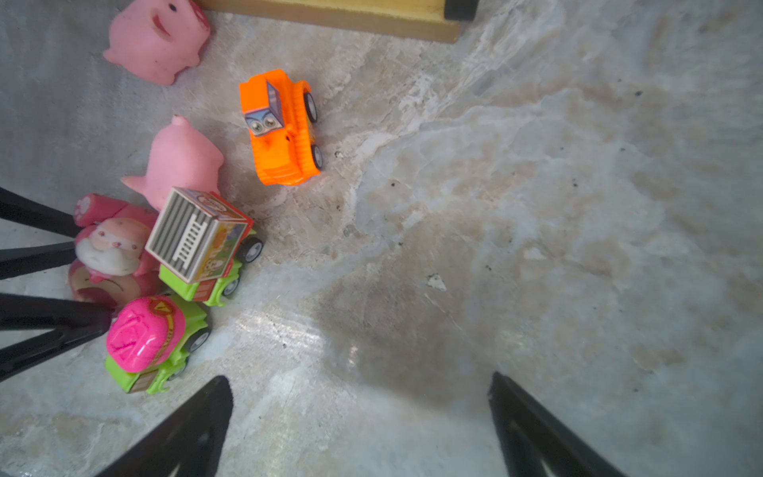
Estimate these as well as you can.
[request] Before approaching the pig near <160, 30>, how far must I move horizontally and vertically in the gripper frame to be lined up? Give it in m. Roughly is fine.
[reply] 0.09 meters to the left / 0.11 meters up
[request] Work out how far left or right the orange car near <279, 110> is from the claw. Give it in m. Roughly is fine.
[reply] 0.03 meters to the left
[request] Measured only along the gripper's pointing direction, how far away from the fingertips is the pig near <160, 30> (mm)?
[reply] 94 millimeters
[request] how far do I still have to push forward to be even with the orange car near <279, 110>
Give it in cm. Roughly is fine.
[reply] 6 centimeters
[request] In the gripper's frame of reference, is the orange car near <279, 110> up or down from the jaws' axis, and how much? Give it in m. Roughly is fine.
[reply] 0.08 meters up
